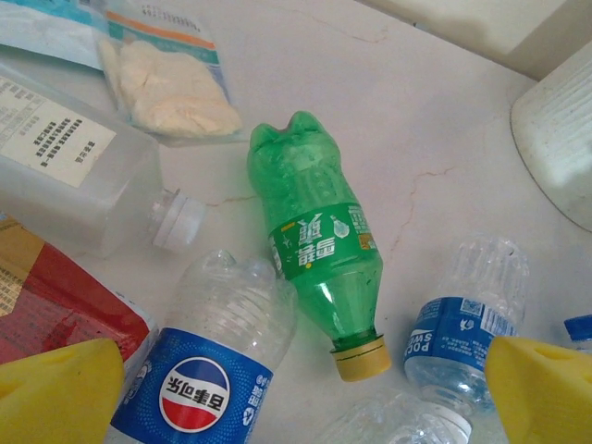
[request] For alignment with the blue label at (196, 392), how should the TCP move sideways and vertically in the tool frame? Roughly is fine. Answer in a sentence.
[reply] For a straight-on approach to the blue label at (196, 392), shift the end effector 0.04 metres left and 0.05 metres down.
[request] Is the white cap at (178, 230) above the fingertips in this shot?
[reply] Yes.
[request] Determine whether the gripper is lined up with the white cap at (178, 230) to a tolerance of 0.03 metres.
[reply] no
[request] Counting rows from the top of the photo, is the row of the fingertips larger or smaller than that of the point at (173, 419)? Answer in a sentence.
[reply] The row number is smaller for the fingertips.
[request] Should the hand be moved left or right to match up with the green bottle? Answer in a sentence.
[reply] The green bottle lies to the gripper's right.
